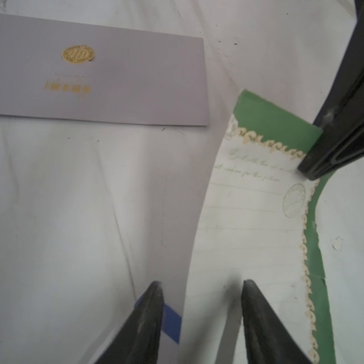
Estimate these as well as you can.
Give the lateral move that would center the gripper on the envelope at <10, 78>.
Left by 149 millimeters
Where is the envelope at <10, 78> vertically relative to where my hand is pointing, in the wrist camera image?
Up by 81 millimeters
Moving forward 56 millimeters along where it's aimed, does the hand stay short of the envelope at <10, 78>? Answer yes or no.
Yes
